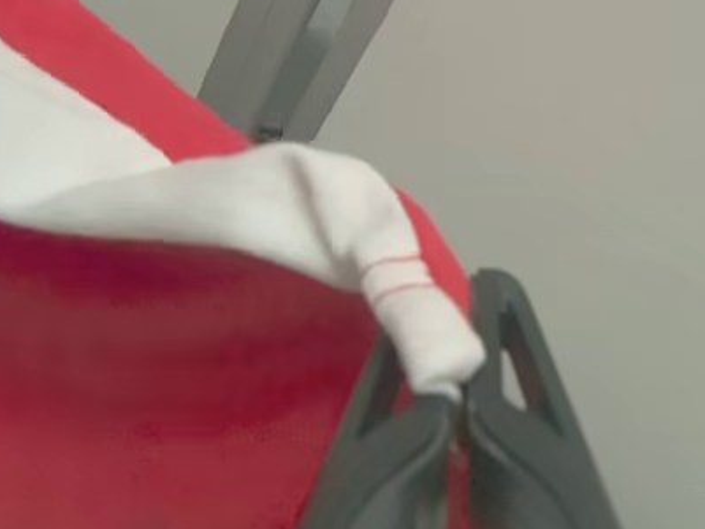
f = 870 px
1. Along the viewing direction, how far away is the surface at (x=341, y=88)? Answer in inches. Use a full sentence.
Measured from the camera, the surface at (x=341, y=88) is 18.4 inches away.
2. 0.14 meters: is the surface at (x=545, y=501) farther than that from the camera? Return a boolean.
False
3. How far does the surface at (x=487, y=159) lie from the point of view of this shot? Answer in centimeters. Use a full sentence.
The camera is separated from the surface at (x=487, y=159) by 43.7 centimeters.
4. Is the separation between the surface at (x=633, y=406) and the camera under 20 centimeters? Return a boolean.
False
